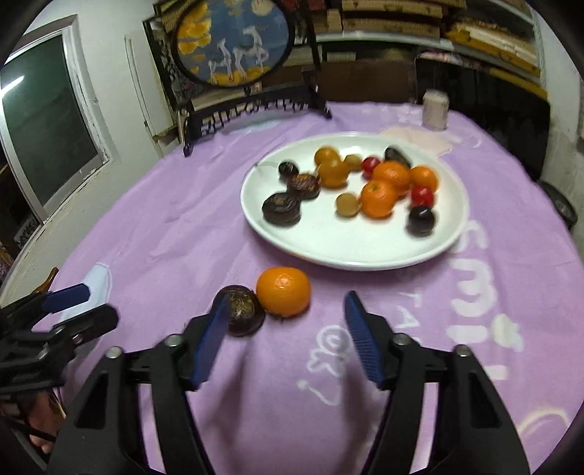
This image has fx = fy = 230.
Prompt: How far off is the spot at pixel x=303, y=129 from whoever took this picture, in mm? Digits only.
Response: 460

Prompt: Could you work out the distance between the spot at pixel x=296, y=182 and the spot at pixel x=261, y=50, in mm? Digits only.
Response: 439

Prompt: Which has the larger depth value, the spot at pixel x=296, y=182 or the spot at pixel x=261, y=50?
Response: spot at pixel x=261, y=50

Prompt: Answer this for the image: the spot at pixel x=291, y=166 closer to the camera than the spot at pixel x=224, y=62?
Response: yes

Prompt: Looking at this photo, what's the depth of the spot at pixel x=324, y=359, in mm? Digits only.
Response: 139

